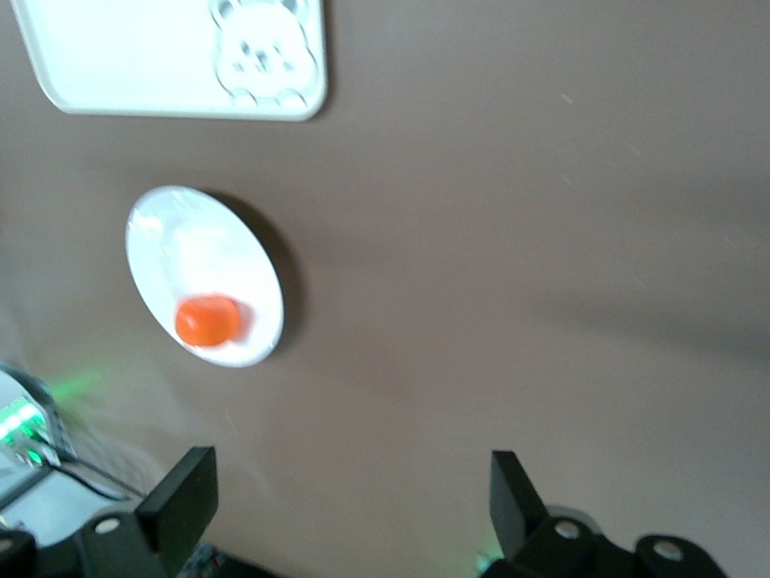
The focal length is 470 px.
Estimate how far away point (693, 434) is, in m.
0.43
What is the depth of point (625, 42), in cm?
32.9
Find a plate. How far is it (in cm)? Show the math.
Location: (190, 247)
Edges: (148, 191), (261, 361)
Size in pixels = sqrt((261 - 148)^2 + (361 - 191)^2) = 204 px
Actual size ≈ 23.1 cm
Depth = focal length * actual size / size in pixels = 470 * 23.1 / 204 = 53.2 cm
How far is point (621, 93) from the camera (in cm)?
34.3
